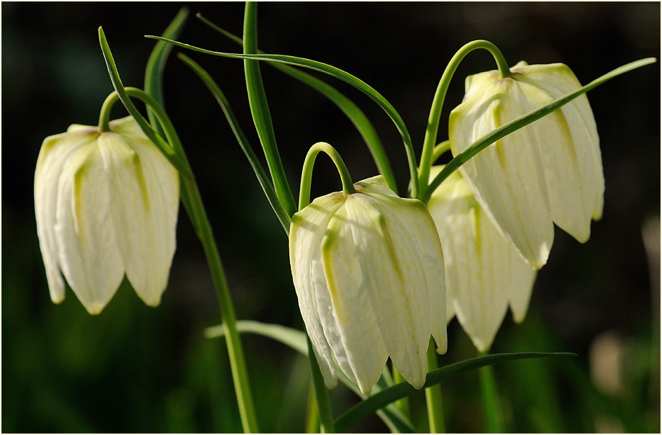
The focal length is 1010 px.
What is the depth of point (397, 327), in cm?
23.7
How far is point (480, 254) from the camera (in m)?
0.305
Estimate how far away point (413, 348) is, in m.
0.238
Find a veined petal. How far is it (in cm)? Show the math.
Location: (391, 280)
Opposite edges: (357, 184), (421, 387)
Size in pixels = √((421 - 357)² + (387 - 184)²) = 213 px
Real size ≈ 5.0 cm
Distance = focal length × real size / size in pixels = 1010 × 5.0 / 213 = 23.7 cm
